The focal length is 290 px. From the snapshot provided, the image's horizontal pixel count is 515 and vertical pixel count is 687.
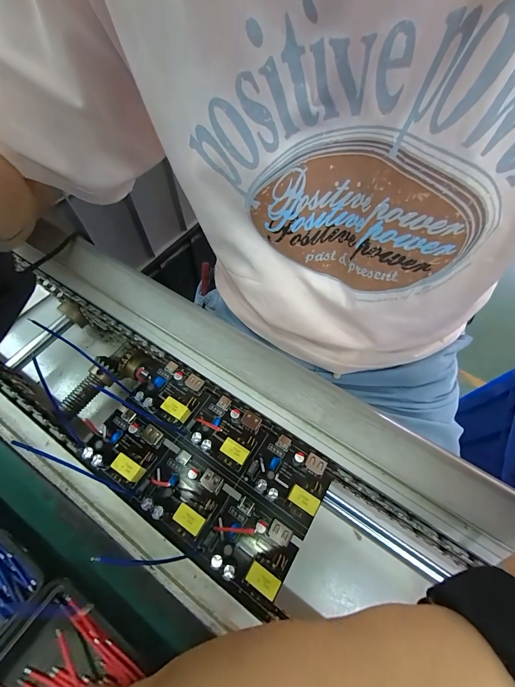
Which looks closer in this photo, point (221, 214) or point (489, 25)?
point (489, 25)

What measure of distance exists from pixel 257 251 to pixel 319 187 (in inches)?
2.93

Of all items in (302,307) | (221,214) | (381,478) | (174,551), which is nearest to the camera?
(174,551)

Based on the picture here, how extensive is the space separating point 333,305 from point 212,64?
0.615ft

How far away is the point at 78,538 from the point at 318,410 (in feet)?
0.528

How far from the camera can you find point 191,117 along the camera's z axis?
19.3cm

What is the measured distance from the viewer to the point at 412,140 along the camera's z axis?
15.8 cm

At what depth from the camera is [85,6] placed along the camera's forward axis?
0.177 metres

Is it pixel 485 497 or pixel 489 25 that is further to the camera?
pixel 485 497

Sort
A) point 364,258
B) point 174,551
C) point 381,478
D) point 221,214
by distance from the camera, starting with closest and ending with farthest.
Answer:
point 174,551 → point 381,478 → point 364,258 → point 221,214

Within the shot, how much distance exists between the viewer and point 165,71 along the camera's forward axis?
179 millimetres

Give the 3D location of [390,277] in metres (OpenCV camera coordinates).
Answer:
(0.097, -0.048, 0.211)

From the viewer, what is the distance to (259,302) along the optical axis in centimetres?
29.7

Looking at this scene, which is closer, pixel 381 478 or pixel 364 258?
pixel 381 478

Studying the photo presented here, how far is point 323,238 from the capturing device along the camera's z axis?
0.773ft

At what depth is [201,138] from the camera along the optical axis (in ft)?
0.653

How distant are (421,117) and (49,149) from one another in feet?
0.849

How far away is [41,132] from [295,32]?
0.188 m

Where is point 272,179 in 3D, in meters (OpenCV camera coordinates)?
(0.011, -0.115, 0.202)

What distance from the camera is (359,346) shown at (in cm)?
29.4

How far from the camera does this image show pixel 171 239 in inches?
31.39

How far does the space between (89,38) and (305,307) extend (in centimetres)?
24.4

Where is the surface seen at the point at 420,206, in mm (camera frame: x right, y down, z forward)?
(95, -80, 169)
